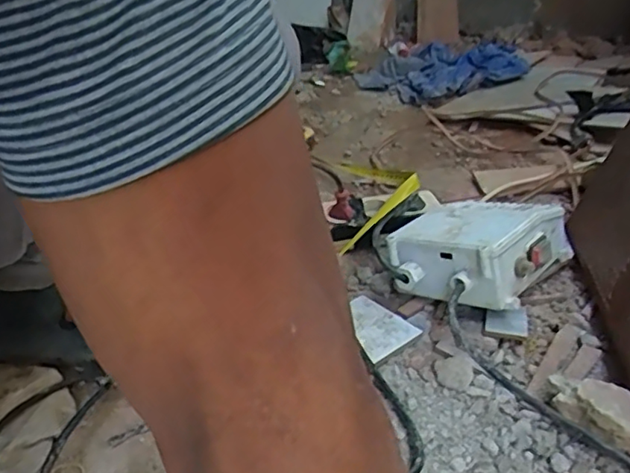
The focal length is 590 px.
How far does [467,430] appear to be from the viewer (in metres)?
0.492

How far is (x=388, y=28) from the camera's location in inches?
66.99

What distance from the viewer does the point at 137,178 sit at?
138 mm

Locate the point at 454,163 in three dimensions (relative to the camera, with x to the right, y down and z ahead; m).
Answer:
(0.228, -0.120, 0.966)

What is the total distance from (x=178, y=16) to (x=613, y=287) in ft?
1.763

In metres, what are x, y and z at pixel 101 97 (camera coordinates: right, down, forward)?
(-0.049, -0.032, 0.134)

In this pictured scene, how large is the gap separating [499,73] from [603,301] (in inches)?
30.37

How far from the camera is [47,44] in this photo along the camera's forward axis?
0.130m

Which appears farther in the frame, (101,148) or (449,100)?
(449,100)

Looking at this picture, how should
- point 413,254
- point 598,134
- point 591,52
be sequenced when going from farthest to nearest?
point 591,52, point 598,134, point 413,254

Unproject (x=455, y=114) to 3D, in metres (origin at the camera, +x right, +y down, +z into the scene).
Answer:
(0.285, -0.247, 1.192)

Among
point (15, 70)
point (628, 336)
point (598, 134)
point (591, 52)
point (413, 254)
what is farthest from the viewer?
point (591, 52)

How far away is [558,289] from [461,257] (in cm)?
15.3

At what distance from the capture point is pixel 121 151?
0.444 ft

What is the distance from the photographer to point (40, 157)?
0.449ft

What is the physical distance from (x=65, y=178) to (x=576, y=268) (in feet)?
2.092

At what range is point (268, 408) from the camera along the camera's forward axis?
0.139 metres

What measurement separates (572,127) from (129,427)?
2.891 feet

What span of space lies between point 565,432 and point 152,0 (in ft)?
1.492

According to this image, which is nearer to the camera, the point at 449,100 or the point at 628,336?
the point at 628,336

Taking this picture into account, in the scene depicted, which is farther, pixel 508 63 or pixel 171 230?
pixel 508 63

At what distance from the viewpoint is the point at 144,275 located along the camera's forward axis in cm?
14.1

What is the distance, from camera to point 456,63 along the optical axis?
1314 millimetres
